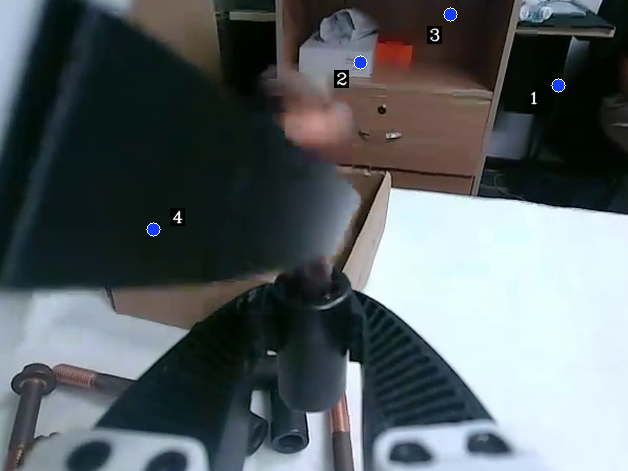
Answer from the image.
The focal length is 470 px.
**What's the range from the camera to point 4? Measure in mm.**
about 59 mm

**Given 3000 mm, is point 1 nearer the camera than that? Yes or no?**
yes

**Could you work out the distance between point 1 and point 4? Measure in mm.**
about 1914 mm

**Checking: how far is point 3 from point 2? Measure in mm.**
about 308 mm

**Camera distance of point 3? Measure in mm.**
about 1239 mm

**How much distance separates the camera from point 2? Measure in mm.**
about 1152 mm

